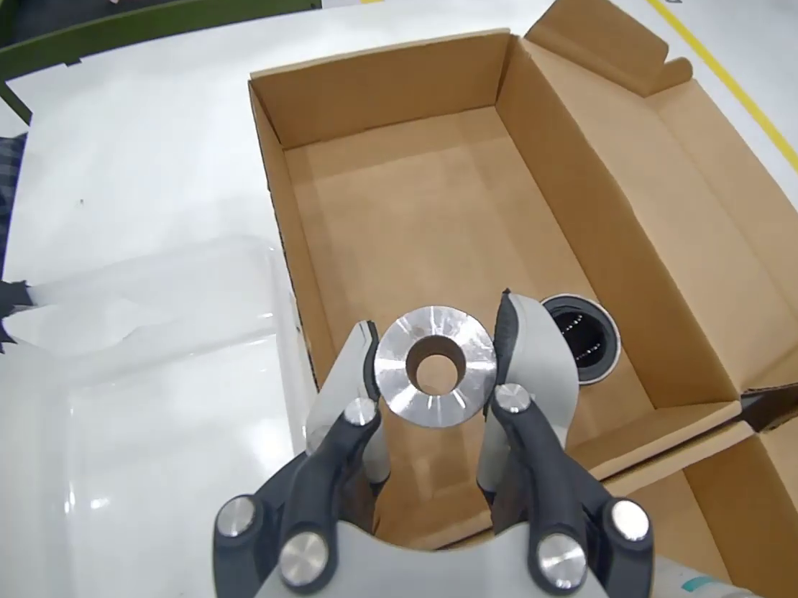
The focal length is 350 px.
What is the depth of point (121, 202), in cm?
27.8
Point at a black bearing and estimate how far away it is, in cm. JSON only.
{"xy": [582, 346], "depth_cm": 20.1}
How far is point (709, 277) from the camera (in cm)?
22.3
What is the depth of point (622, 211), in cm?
22.7
